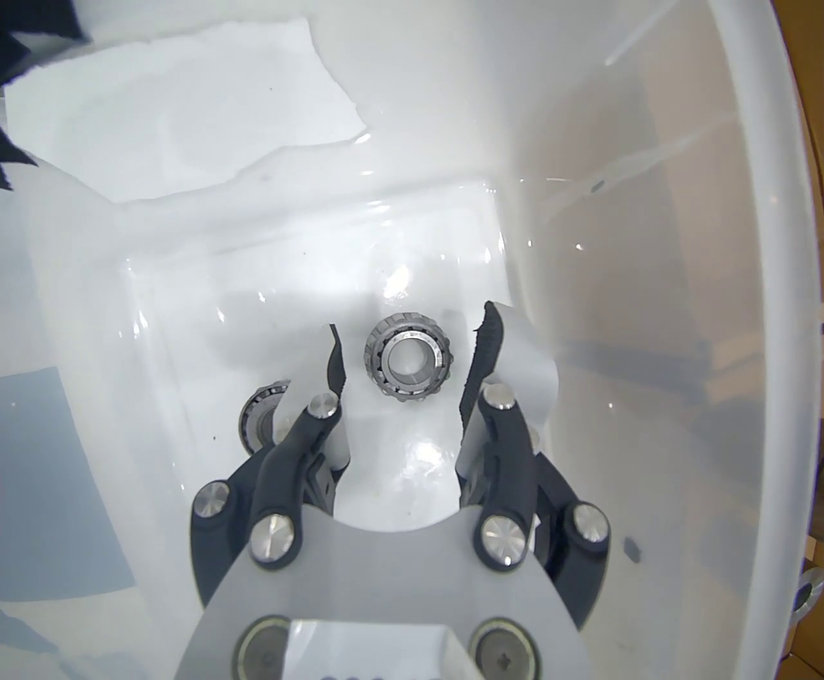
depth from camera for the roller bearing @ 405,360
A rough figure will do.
5 in
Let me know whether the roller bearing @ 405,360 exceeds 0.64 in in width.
Yep
